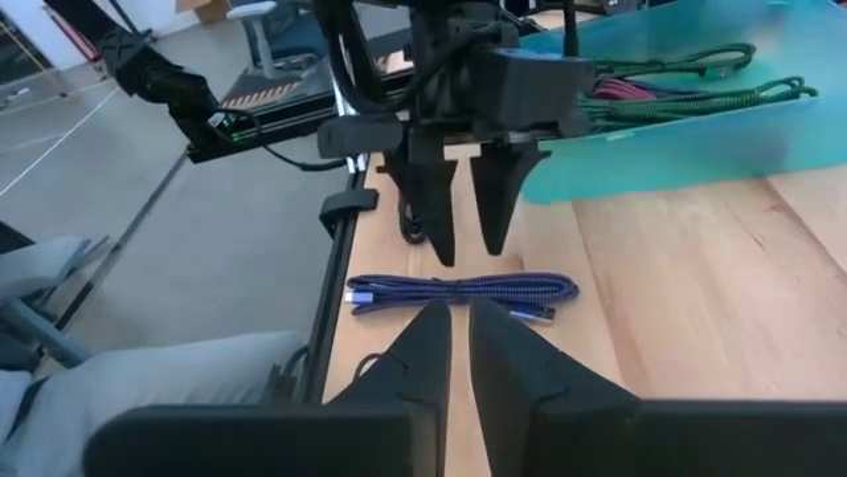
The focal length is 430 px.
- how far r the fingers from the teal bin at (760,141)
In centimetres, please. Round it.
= 32
